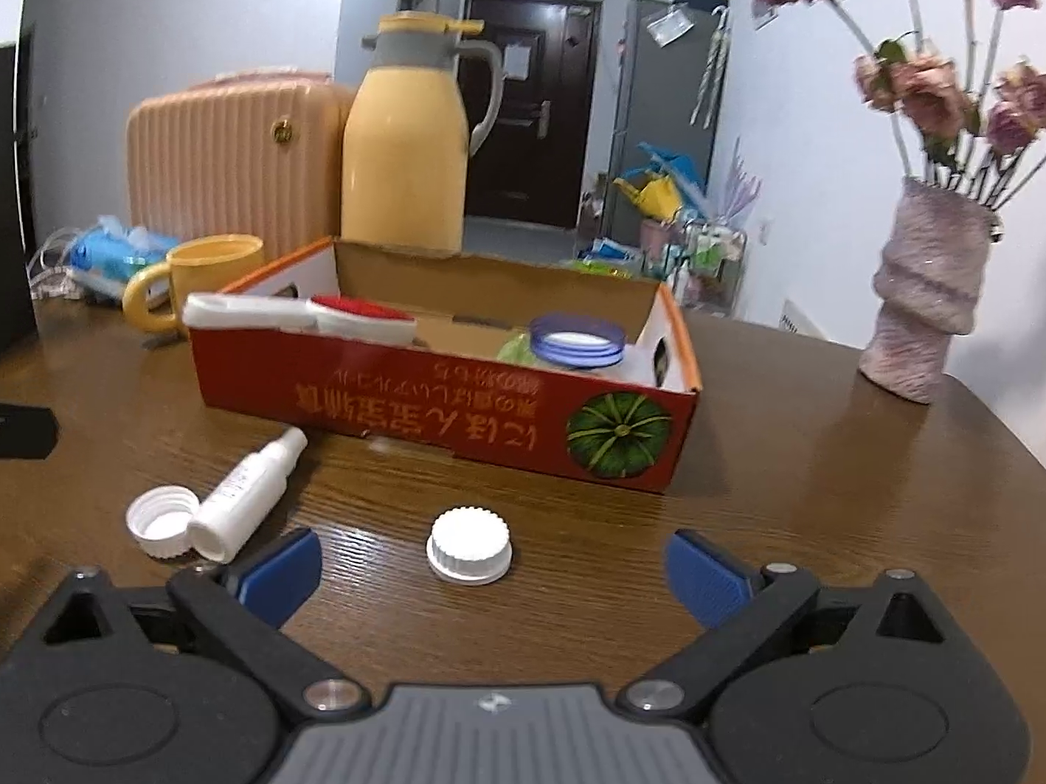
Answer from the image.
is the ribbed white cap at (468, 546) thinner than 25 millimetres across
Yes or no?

no

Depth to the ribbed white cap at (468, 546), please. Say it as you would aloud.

two hundred fifty millimetres

